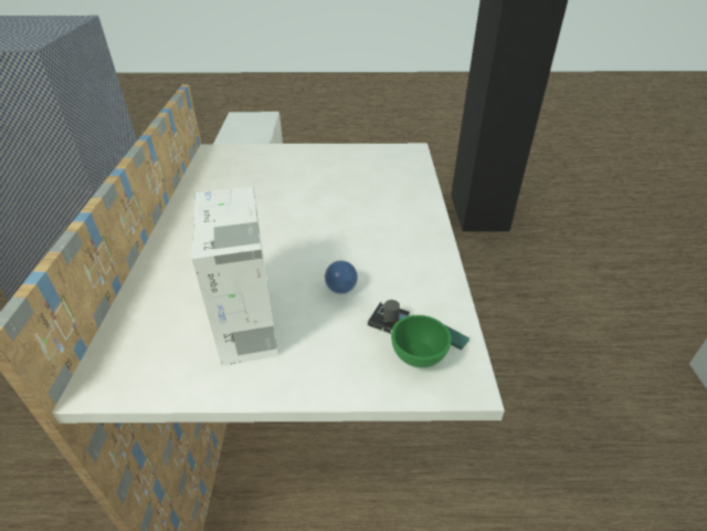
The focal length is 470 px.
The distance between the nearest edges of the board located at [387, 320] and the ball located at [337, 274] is 5.9 centimetres.
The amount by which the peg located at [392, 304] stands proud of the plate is 3.0 centimetres.
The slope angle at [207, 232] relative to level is 0°.
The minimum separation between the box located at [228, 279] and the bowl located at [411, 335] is 19.6 centimetres.
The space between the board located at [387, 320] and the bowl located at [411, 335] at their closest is 1.4 centimetres.
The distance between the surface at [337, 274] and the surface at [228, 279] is 26.1 centimetres.
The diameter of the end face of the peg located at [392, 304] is 2.9 centimetres.
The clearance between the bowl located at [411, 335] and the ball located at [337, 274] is 13.7 centimetres.
